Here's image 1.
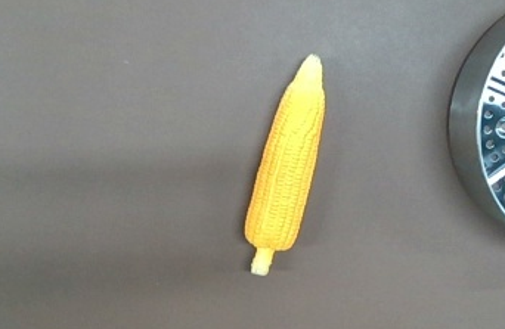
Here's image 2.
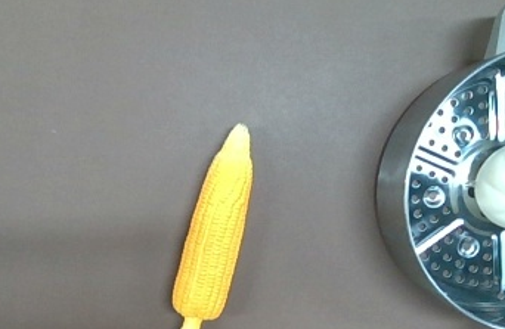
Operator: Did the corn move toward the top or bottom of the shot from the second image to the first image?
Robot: top
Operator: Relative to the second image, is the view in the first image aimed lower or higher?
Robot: lower
